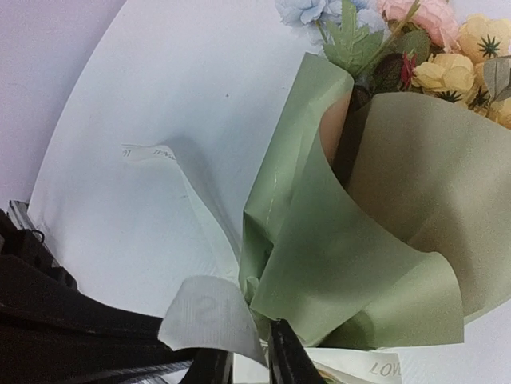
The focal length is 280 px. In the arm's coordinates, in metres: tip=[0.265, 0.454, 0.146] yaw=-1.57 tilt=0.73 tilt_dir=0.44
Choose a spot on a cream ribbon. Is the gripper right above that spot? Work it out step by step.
Cream ribbon: pixel (375, 370)
Spot straight below the gripper: (255, 330)
Error right in the image ≈ 0.052 m
Error up in the image ≈ -0.053 m
Image right, in the arm's axes = (cos(yaw), sin(yaw)) = (cos(-1.57), sin(-1.57)) = (0.001, -1.000)
Image up, in the arm's axes = (-sin(yaw), cos(yaw)) = (1.000, 0.001)
Move = error right × image right + error up × image up = 0.052 × (0.001, -1.000) + (-0.053) × (1.000, 0.001) = (-0.053, -0.052) m
Goal = tip + move = (0.265, 0.454) + (-0.053, -0.052) = (0.212, 0.402) m
Length of the move = √((-0.053)² + (-0.052)²) = 0.074 m
Lined up (within 0.02 m)? 0.074 ≥ 0.02, so no
